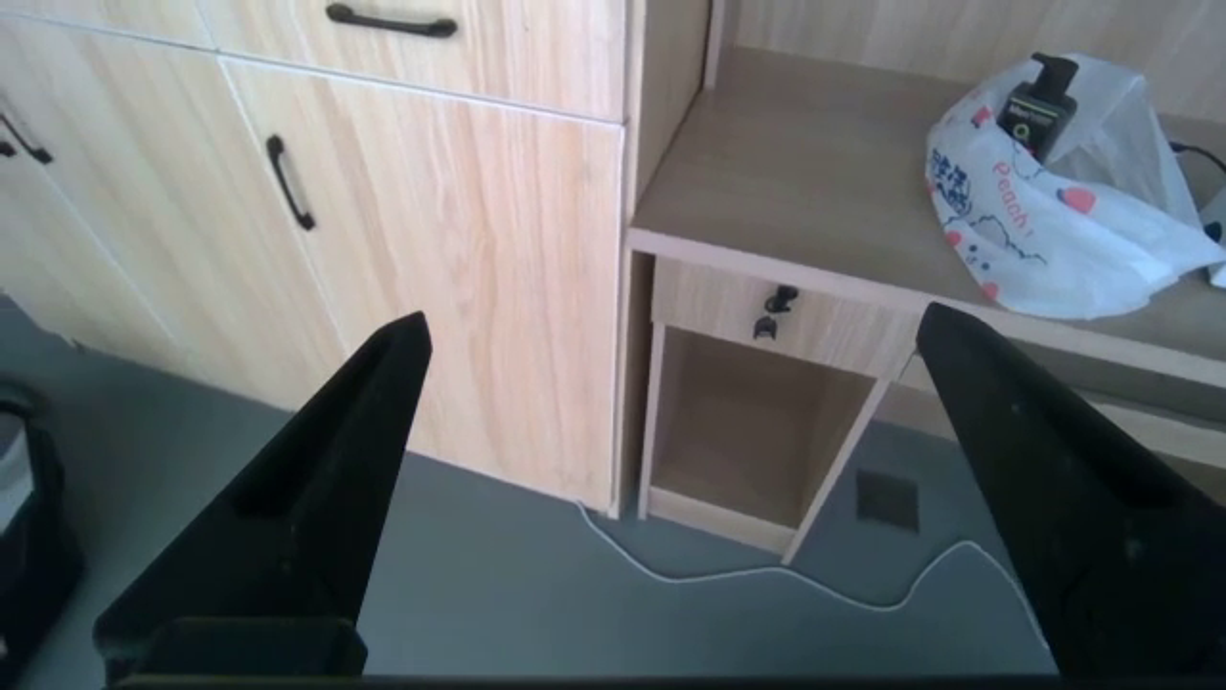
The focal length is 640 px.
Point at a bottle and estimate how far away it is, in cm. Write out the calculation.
Position in the image: (1041, 108)
Edges: (1016, 87), (1069, 118)
Size in pixels = √((1069 - 1016)² + (118 - 87)²) = 61 px
True size ≈ 5.7 cm
Distance from the camera = focal length · true size / size in pixels = 640 · 5.7 / 61 = 59.8 cm
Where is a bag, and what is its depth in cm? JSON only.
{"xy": [1075, 232], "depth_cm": 51.9}
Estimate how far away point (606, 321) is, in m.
0.726
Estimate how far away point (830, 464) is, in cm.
85.2
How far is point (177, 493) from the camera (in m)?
1.138
